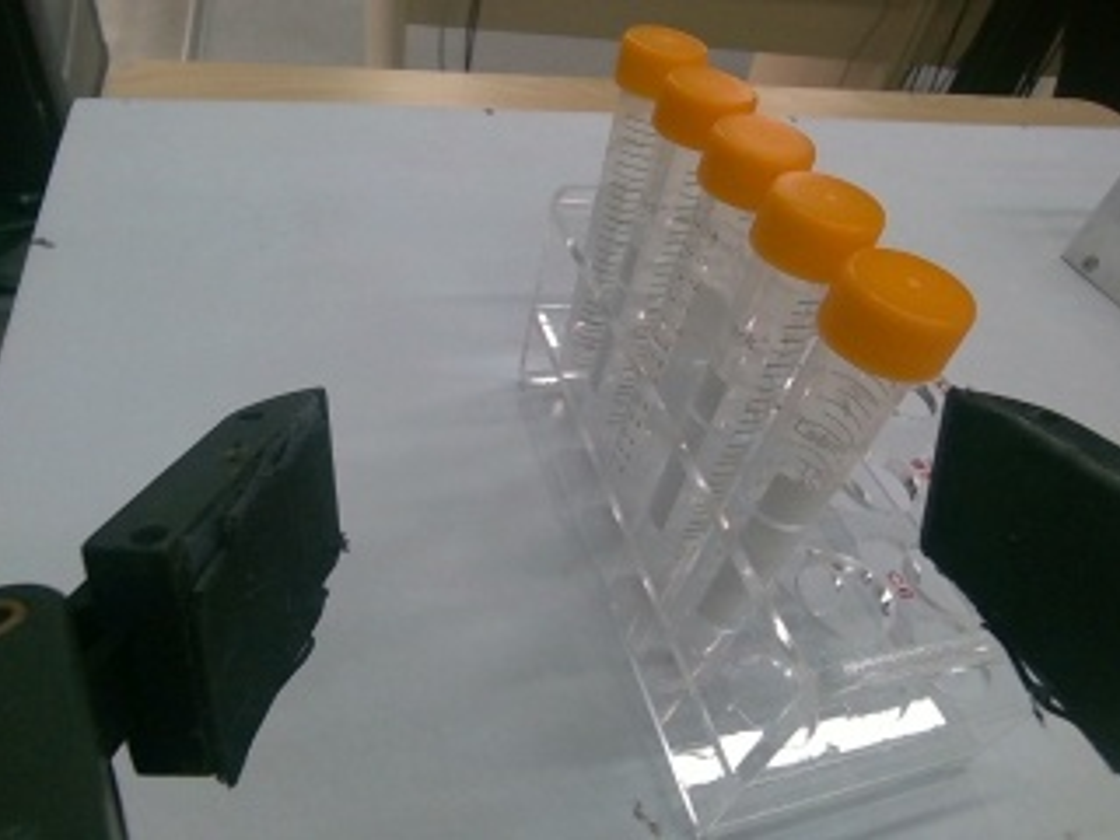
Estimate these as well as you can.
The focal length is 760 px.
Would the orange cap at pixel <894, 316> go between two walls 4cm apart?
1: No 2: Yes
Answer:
2
